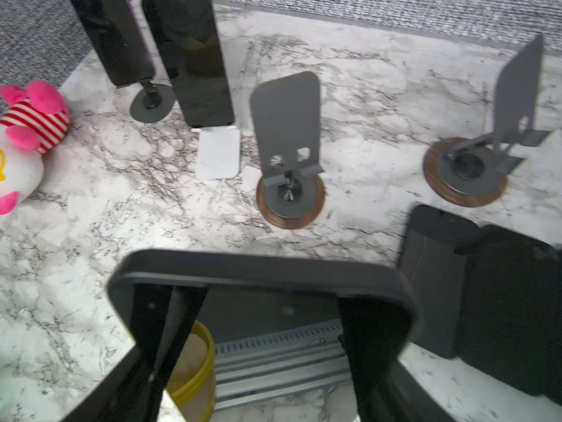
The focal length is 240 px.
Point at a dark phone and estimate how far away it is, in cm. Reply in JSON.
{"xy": [182, 25], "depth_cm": 24.2}
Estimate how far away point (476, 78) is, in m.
0.357
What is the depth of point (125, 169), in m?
0.376
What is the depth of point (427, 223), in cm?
28.4
